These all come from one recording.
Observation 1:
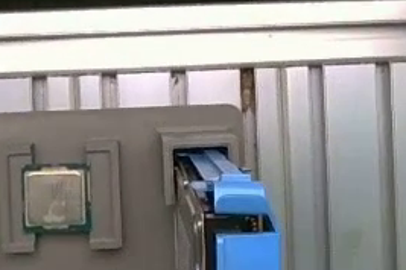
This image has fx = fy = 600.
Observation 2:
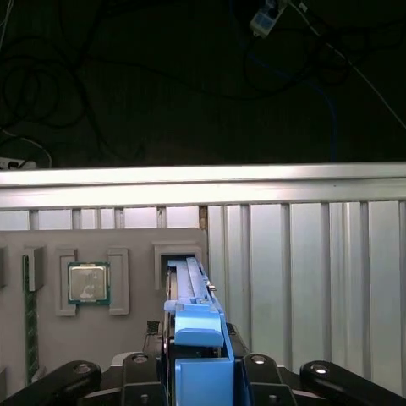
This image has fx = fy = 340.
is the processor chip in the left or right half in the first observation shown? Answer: Left.
